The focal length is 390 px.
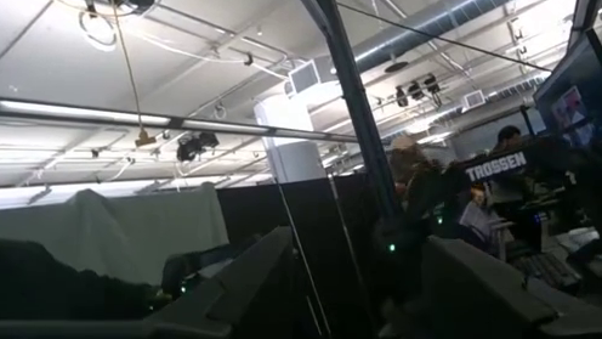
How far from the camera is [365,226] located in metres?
3.754

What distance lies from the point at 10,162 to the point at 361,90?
4588 mm

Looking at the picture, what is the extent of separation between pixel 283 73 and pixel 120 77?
1.546 meters

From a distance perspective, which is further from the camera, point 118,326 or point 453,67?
point 453,67

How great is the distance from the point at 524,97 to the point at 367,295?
3138 millimetres

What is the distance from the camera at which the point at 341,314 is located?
329.2cm

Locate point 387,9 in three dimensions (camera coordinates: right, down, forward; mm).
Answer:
(820, -1507, 3672)

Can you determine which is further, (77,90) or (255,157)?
(255,157)

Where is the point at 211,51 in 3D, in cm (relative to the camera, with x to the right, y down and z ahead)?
(-78.8, -104.6, 354.1)

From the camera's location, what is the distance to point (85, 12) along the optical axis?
263.9 centimetres

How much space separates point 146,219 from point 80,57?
165.7 centimetres

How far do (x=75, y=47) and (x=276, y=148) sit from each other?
1.994 meters

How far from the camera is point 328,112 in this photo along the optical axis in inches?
186.89

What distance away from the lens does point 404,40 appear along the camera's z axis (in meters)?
3.491

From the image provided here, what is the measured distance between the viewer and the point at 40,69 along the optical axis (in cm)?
309.3

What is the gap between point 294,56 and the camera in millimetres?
3942

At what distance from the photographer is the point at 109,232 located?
2064 mm

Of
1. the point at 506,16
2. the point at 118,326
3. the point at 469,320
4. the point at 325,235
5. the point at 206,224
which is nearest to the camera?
the point at 118,326

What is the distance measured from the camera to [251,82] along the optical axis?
419.2 centimetres

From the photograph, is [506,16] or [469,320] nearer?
[469,320]

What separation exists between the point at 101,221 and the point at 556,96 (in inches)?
81.68

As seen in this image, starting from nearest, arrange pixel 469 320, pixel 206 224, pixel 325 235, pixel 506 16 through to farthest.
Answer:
1. pixel 469 320
2. pixel 206 224
3. pixel 325 235
4. pixel 506 16

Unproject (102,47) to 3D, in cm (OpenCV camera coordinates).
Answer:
(-142.1, -87.1, 288.1)
